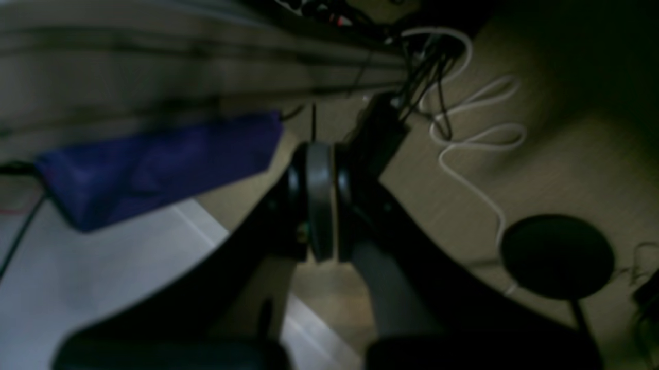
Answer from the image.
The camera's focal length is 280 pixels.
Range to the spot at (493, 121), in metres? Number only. 0.510
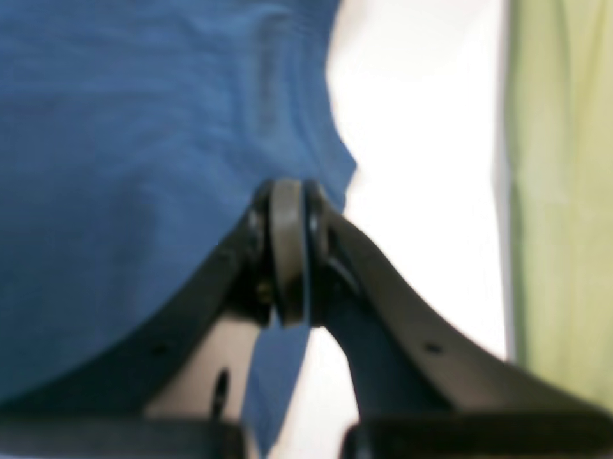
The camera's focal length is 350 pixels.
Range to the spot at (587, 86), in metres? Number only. 0.276
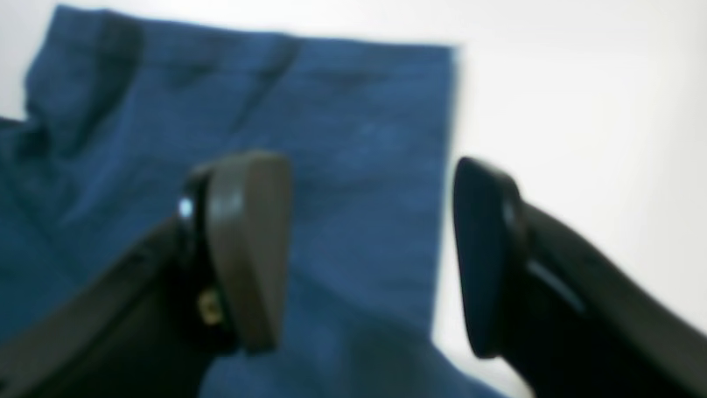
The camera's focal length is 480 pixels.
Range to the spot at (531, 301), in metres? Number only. 0.083
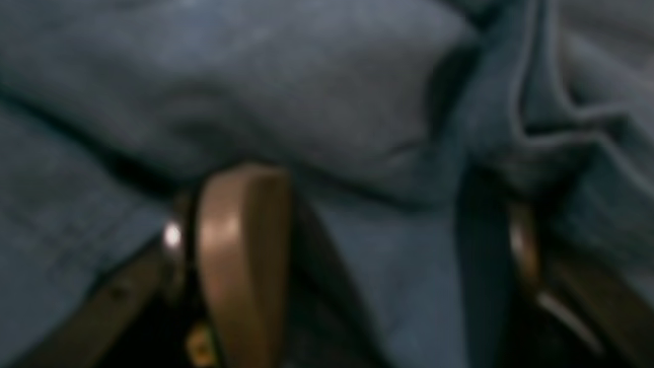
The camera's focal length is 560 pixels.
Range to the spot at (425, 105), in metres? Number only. 0.103
